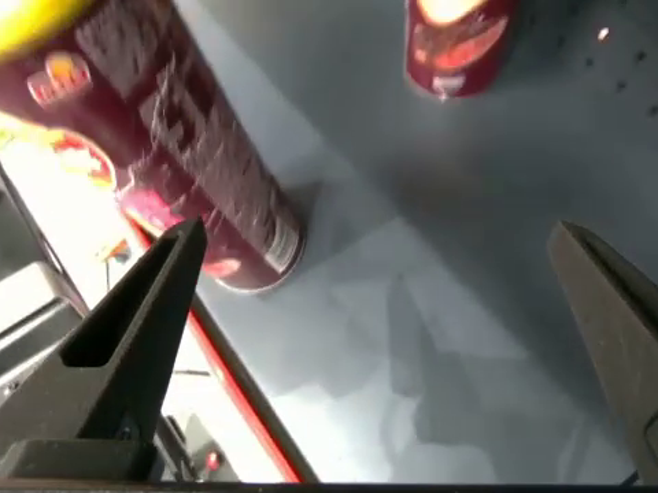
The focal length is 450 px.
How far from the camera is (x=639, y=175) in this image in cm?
26.8

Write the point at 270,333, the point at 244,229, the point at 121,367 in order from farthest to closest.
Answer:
the point at 270,333, the point at 244,229, the point at 121,367

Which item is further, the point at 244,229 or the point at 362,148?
the point at 362,148

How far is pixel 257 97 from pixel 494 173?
0.191 m

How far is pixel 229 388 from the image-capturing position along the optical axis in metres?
0.278

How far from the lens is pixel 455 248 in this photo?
0.918ft

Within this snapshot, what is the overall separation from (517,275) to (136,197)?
0.699ft

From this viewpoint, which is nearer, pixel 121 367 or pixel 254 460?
pixel 121 367

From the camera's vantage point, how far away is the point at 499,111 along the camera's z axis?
1.000 ft

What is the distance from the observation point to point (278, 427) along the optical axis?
0.267 meters

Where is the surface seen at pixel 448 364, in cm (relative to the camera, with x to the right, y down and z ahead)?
(7.0, 6.9, 25.7)

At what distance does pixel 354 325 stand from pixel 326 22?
25.4 cm

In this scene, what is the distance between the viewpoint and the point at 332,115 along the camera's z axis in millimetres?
336

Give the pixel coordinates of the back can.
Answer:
(462,49)

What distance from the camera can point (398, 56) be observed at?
34.1 cm

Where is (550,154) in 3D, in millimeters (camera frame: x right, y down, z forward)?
(146, -61, 287)

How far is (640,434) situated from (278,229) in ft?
0.670

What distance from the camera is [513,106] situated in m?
0.303
